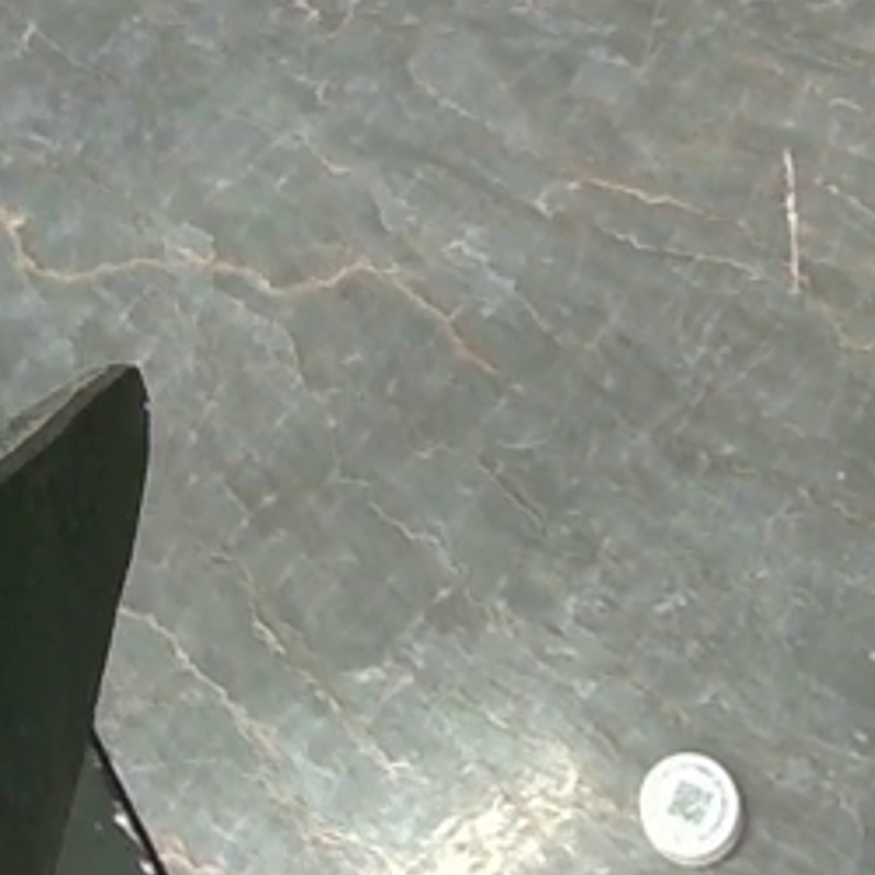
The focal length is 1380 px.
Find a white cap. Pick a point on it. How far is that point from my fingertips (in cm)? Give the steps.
Where the fingertips would meet: pixel (534, 401), depth ≈ 14.9 cm
White cap: pixel (687, 803), depth ≈ 40.7 cm
Forward = object depth − fingertip depth = 40.7 − 14.9 = 25.8 cm
Right of the fingertips ≈ 4.2 cm
Down from the fingertips ≈ 15.0 cm
Total distance = √(forward² + right² + down²) = √(25.8² + 4.2² + 15.0²) = 30.1 cm
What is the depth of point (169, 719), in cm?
45.8
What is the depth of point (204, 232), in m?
0.575
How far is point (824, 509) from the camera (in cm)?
46.5
